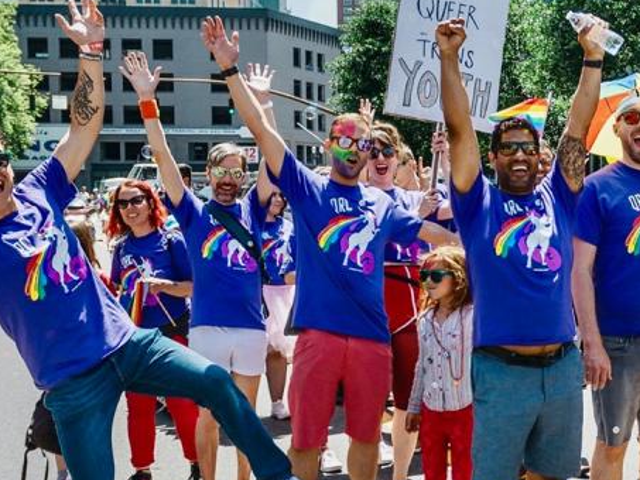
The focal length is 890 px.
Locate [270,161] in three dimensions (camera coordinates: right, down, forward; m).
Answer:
(-0.24, -0.37, 4.24)

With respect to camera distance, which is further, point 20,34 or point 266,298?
point 20,34

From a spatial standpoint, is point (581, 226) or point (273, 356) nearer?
point (581, 226)

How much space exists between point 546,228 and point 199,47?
70.6 metres

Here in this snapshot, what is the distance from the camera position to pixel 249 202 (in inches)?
203

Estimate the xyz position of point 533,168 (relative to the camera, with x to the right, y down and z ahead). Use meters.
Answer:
(0.89, -0.30, 3.72)

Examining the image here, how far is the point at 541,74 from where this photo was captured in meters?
21.2

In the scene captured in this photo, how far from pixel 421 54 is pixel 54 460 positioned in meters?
3.71

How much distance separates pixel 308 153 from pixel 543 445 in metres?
73.1

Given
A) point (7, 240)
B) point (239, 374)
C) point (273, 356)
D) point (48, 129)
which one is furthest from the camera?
point (48, 129)

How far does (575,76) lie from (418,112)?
622 inches

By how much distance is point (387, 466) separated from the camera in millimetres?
5924

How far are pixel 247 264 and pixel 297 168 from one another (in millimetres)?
1030

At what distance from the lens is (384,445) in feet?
20.9

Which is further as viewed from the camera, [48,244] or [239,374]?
[239,374]

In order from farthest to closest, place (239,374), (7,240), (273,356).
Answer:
(273,356)
(239,374)
(7,240)

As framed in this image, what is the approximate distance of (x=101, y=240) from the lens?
3055 centimetres

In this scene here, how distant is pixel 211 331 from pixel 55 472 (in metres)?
1.83

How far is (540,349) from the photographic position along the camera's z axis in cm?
362

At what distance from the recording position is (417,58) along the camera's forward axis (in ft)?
18.0

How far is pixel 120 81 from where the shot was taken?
71672mm

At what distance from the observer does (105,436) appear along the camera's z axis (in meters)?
3.55

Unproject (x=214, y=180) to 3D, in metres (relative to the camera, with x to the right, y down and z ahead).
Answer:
(-0.61, -0.34, 5.10)
